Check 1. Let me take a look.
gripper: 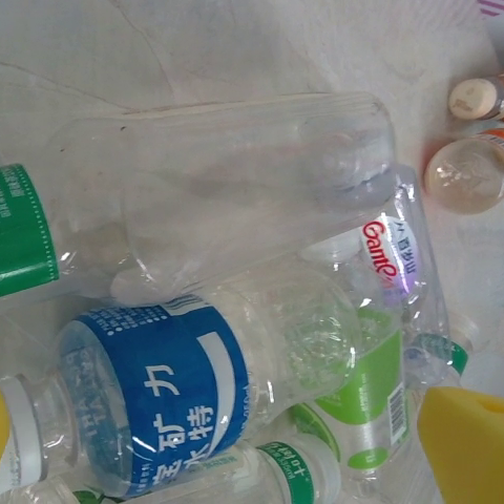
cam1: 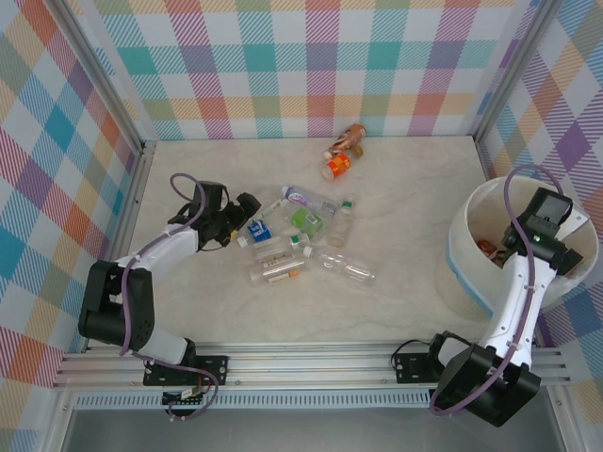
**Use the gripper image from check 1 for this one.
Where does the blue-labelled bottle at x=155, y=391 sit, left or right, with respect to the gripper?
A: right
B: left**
B

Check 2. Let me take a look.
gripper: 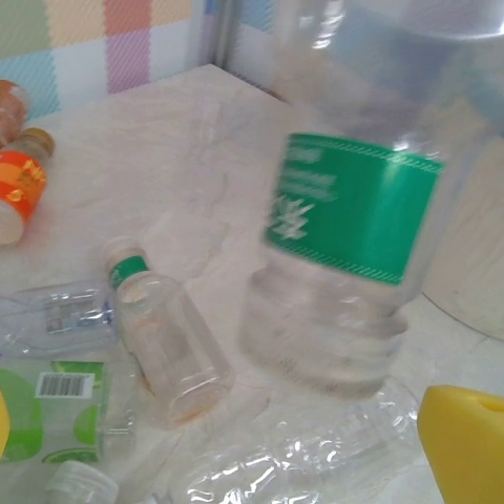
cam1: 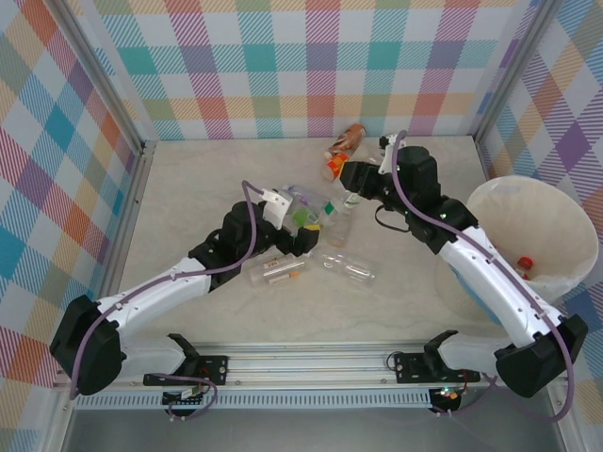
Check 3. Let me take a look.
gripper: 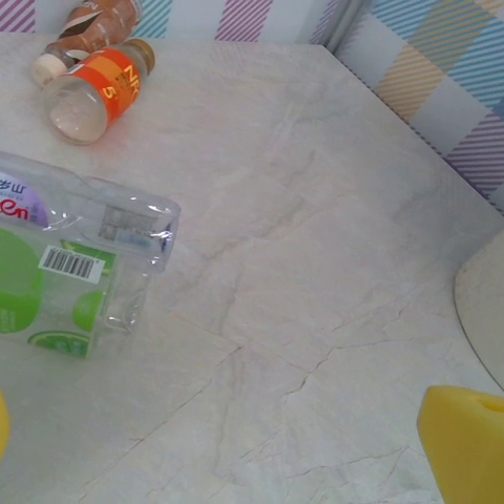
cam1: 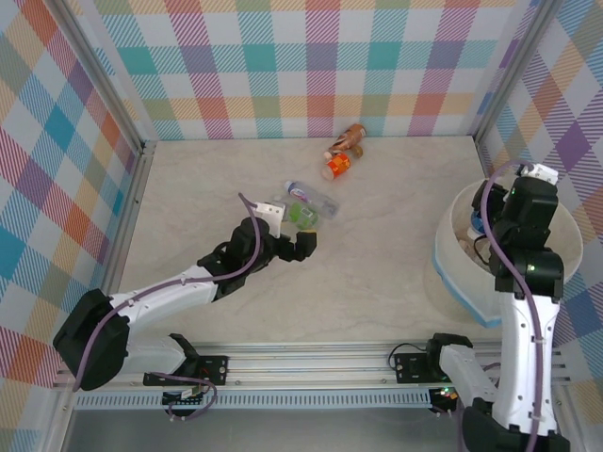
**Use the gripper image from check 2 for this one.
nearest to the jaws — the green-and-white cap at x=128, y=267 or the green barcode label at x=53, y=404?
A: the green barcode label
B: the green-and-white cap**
A

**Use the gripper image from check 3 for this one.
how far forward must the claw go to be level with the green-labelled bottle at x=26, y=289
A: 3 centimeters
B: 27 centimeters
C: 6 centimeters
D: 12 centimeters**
D

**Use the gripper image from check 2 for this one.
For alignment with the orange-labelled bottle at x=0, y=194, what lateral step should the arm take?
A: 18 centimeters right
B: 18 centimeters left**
B

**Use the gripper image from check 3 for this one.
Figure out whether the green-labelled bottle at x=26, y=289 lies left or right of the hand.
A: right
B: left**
B

